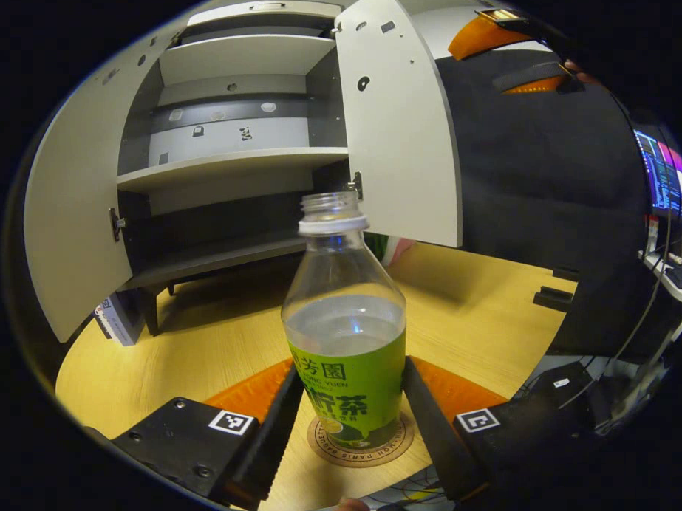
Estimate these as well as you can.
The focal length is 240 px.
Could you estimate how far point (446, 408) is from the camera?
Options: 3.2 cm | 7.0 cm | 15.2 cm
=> 7.0 cm
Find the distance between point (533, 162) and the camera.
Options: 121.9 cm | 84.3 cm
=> 84.3 cm
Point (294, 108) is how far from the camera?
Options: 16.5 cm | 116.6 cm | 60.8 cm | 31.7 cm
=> 60.8 cm
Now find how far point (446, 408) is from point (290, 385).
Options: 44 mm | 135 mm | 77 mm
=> 77 mm
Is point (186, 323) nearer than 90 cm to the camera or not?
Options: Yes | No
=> Yes
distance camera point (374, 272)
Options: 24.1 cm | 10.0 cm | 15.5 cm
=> 10.0 cm
